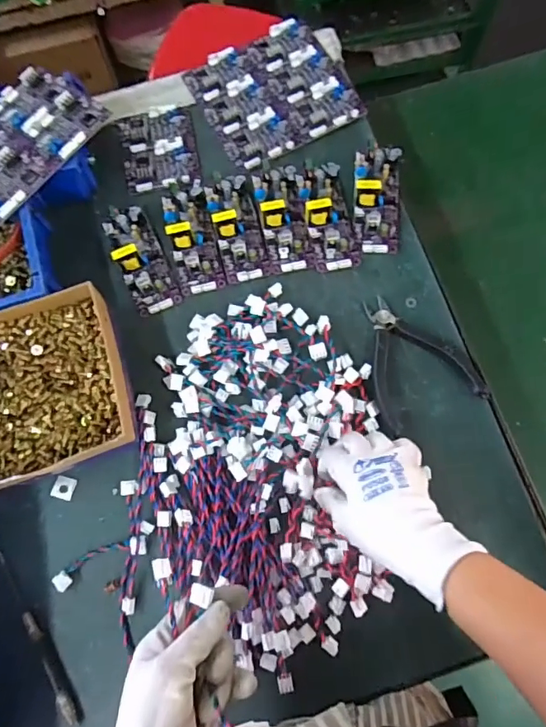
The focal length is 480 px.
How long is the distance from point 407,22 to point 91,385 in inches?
63.17

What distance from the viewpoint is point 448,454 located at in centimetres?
49.5

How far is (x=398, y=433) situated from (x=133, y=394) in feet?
0.935

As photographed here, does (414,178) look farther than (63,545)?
Yes

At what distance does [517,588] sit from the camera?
33.0 centimetres

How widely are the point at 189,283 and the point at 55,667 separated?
41.0 centimetres

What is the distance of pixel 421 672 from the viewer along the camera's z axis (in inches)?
16.68

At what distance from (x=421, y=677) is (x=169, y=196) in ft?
1.883

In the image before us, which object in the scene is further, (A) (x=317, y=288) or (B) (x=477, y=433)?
(A) (x=317, y=288)

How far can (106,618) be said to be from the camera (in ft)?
1.528

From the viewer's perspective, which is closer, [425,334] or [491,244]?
[425,334]

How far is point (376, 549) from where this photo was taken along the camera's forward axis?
15.00 inches

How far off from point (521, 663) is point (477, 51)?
1.852m

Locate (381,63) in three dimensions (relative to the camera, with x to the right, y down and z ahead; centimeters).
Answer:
(36.4, -100.8, 160.0)

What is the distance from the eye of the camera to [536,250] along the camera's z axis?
2.105ft

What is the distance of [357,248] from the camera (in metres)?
0.569

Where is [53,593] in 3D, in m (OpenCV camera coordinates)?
(-0.218, 0.228, 0.474)

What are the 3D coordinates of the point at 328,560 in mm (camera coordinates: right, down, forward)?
(54, 189, 459)

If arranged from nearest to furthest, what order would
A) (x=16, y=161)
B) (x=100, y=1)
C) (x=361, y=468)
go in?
(x=361, y=468) < (x=16, y=161) < (x=100, y=1)

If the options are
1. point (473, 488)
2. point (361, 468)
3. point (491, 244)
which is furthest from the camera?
point (491, 244)

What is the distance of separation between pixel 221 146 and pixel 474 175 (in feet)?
1.202

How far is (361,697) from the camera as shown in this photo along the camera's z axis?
0.430 metres

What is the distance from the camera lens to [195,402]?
0.501m
